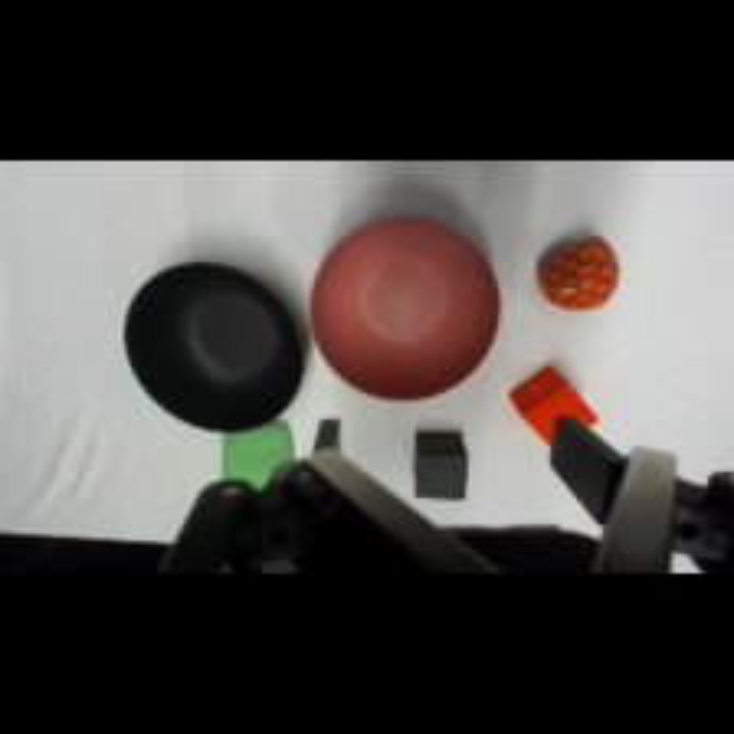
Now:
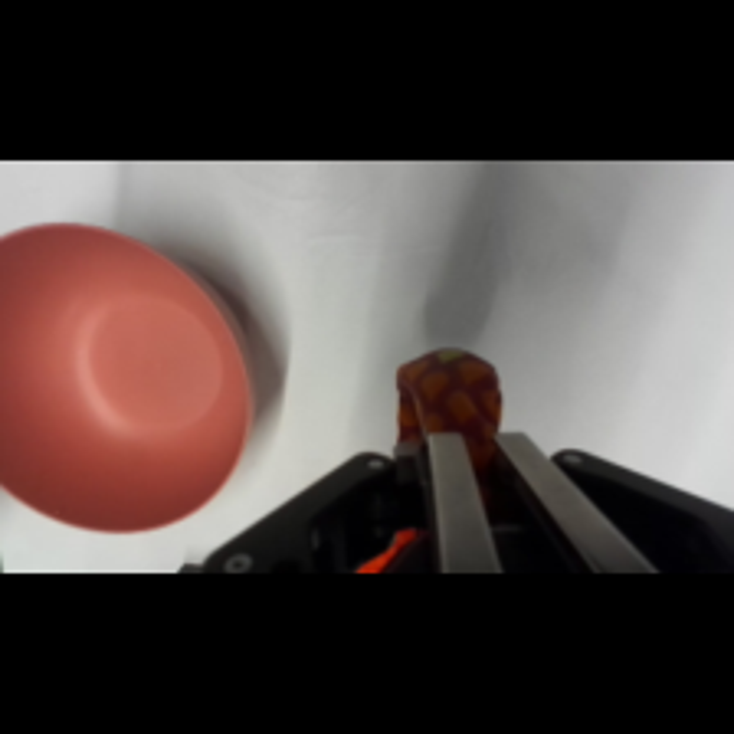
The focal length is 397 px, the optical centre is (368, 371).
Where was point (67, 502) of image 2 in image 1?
[372, 386]
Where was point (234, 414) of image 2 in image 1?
[460, 324]
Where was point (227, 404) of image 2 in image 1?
[452, 319]
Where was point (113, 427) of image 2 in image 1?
[374, 343]
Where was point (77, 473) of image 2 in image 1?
[368, 370]
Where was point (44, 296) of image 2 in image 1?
[345, 262]
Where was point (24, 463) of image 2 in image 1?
[345, 366]
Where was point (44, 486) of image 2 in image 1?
[358, 378]
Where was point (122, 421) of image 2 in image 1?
[379, 338]
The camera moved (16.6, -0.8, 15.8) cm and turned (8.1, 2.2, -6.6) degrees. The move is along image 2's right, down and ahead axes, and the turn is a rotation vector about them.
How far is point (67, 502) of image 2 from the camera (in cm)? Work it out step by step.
Same point in image 1: (372, 386)
Lens distortion: small
Without the rotation = (372, 386) rotated by (-8.1, -2.2, 6.6) degrees = (352, 442)
Parallax in x = 352 - 67 = 285 px
Pixels from centre = 352 - 368 = -16 px
Depth = (focal length * move right - pixels from centre * move ahead) / parallax = (397 * 16.6 - (-16) * 15.8) / 285 = (6590.2 - (-252.8)) / 285 = 6843 / 285 = 24.0 cm
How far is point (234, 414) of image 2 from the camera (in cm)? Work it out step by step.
Same point in image 1: (460, 324)
Lens distortion: small
Without the rotation = (460, 324) rotated by (-8.1, -2.2, 6.6) degrees = (445, 390)
Parallax in x = 445 - 234 = 211 px
Pixels from centre = 445 - 368 = 77 px
Depth = (focal length * move right - pixels from centre * move ahead) / parallax = (397 * 16.6 - 77 * 15.8) / 211 = (6590.2 - 1216.6) / 211 = 5373.6 / 211 = 25.5 cm
